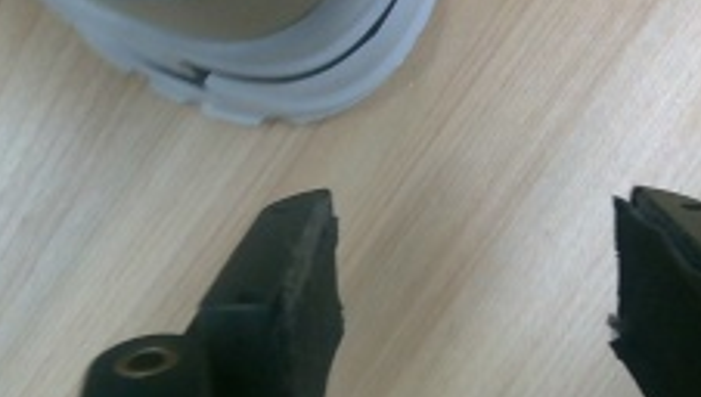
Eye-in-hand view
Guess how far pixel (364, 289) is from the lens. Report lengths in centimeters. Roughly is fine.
17 centimeters.
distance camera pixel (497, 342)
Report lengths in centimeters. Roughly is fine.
17 centimeters.
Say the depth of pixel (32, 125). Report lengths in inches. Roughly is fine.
7 inches.
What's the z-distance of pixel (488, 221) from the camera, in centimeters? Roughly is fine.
17 centimeters.
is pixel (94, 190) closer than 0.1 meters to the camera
Nope.
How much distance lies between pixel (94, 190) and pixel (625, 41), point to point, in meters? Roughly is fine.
0.14 meters.
